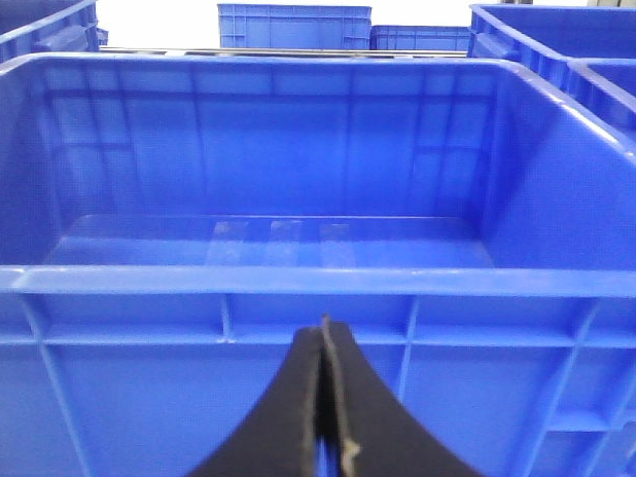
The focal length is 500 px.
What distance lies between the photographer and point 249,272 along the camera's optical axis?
0.553ft

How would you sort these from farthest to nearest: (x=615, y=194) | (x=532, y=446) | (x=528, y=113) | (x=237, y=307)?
(x=528, y=113) > (x=615, y=194) > (x=532, y=446) > (x=237, y=307)

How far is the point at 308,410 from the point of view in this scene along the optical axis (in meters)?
0.080

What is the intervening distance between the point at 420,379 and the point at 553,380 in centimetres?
5.0

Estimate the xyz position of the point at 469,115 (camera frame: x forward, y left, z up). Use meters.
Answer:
(0.433, -0.131, 0.106)

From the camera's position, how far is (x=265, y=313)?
17.6 cm

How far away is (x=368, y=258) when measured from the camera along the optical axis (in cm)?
44.2

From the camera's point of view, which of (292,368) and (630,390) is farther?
(630,390)

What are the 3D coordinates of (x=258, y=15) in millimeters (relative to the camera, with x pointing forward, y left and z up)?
(1138, 134, 505)

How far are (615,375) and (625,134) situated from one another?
19.4 cm

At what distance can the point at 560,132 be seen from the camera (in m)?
0.326

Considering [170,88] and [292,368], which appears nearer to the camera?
[292,368]

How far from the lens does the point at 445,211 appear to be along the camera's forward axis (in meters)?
0.484

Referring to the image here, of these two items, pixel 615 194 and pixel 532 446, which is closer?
pixel 532 446

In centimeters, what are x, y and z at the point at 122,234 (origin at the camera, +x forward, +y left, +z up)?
(46.8, 18.0, 0.3)

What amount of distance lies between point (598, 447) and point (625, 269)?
9.4 centimetres

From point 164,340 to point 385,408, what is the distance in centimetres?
11.8

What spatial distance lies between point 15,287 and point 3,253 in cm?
25.4

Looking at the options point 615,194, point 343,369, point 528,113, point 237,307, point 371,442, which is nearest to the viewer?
point 371,442

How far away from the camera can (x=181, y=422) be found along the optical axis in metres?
0.211

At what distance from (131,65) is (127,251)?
15.8 centimetres

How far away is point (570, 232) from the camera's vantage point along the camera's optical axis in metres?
0.311

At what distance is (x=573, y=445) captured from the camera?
0.714ft
